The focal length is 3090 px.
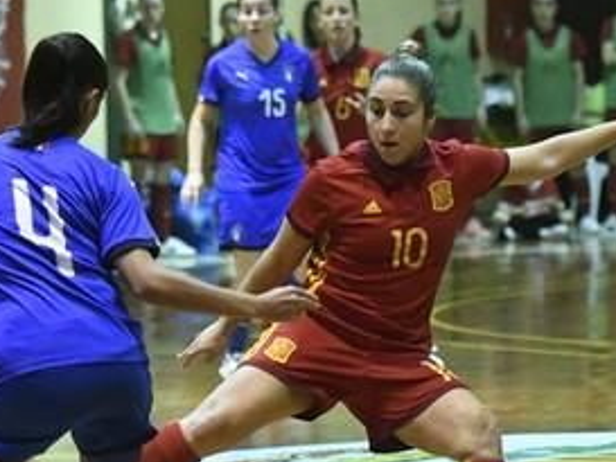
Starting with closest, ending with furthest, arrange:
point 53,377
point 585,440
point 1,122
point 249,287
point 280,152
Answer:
point 53,377, point 249,287, point 585,440, point 280,152, point 1,122

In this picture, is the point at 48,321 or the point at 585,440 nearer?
the point at 48,321

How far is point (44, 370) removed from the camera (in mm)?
7792

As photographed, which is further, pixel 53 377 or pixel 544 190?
pixel 544 190

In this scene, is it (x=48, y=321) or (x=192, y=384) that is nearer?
(x=48, y=321)

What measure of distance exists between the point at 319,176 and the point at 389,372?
634 millimetres

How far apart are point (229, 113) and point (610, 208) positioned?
13822mm

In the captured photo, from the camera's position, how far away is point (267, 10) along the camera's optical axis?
1561 cm

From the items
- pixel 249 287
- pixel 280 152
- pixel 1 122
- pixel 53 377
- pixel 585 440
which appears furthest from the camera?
pixel 1 122

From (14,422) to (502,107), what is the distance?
23056 millimetres

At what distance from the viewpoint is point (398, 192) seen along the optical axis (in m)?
9.38

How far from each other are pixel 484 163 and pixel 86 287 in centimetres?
193

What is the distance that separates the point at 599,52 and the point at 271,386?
24.1 meters

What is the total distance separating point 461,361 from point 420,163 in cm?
804

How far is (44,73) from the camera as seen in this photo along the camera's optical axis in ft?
26.4

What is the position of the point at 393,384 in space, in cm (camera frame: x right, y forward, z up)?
(26, 927, -46)

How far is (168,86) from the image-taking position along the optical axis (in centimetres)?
2731

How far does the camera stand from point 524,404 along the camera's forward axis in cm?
1503

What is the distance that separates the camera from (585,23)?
107 feet

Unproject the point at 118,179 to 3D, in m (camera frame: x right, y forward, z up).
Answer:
(-0.49, 8.06, 0.13)

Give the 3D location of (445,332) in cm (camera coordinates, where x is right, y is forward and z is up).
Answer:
(86, 1931, -63)

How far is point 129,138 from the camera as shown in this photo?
27177 millimetres

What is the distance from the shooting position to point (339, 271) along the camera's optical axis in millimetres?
9389
